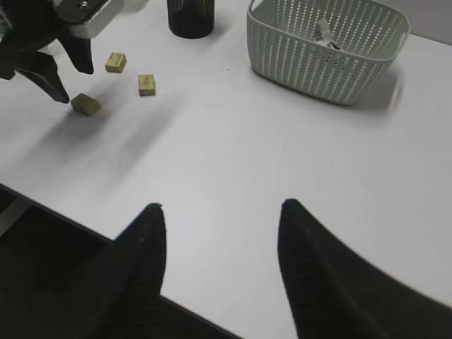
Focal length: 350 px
For alignment with the sage basket at x=322, y=63, the direction of travel is right.
The sage basket at x=322, y=63 is at a depth of 44 cm.
